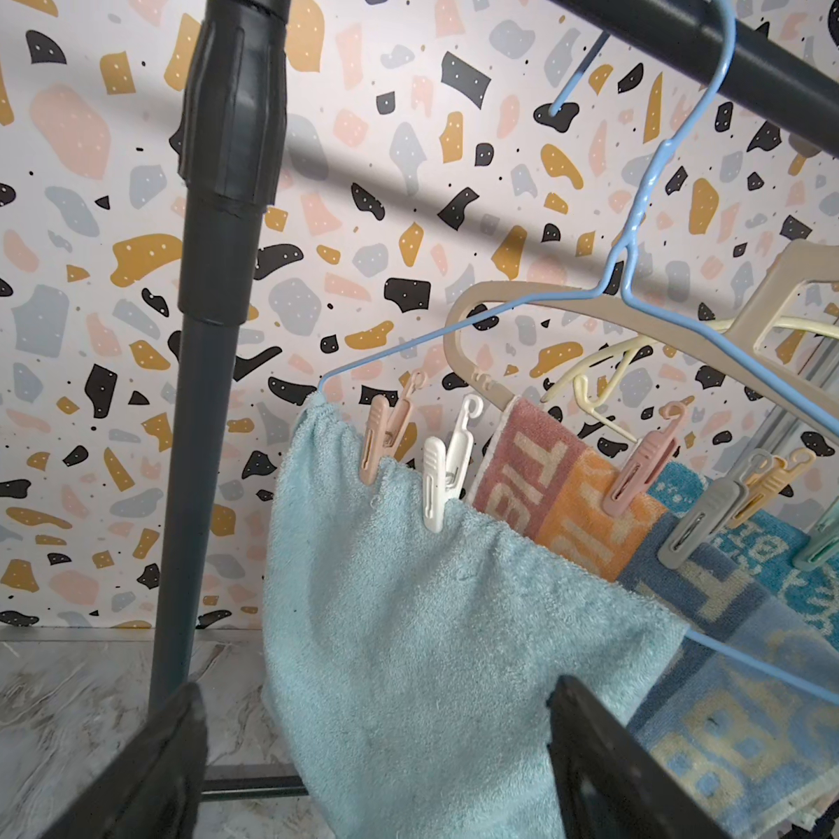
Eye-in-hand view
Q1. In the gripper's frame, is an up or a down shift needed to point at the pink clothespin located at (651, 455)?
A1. For pointing at the pink clothespin located at (651, 455), the required vertical shift in the gripper's own frame is down.

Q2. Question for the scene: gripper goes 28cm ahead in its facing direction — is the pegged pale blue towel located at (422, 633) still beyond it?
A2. no

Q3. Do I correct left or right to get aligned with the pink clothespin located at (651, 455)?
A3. Relative to the gripper, the pink clothespin located at (651, 455) is on the right.

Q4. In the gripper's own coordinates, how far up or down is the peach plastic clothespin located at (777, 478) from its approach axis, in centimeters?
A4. For the arm to point straight at the peach plastic clothespin located at (777, 478), its up/down shift in the gripper's own frame is 7.9cm down.

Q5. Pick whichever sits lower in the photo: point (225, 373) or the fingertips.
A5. The fingertips are lower in the photo.

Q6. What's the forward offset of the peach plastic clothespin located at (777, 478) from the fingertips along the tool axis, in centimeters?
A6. The forward offset of the peach plastic clothespin located at (777, 478) from the gripper's fingertips along the tool axis is 20.8cm.

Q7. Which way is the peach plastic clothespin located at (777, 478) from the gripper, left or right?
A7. To grasp the peach plastic clothespin located at (777, 478), the jaws have to slide right.

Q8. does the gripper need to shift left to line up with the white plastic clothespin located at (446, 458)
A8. no

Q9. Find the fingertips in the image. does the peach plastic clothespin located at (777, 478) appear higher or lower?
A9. In the image, the peach plastic clothespin located at (777, 478) appears higher than the fingertips.

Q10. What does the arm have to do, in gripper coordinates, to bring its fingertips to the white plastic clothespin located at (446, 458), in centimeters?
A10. In the end effector's frame, the offset from the fingertips to the white plastic clothespin located at (446, 458) is 4.0cm to the right, 4.2cm down and 16.9cm forward.

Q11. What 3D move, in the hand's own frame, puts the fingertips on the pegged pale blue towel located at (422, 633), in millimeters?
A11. The fingertips will meet the pegged pale blue towel located at (422, 633) after a gripper-frame move of 29mm to the right, 141mm down and 142mm forward.

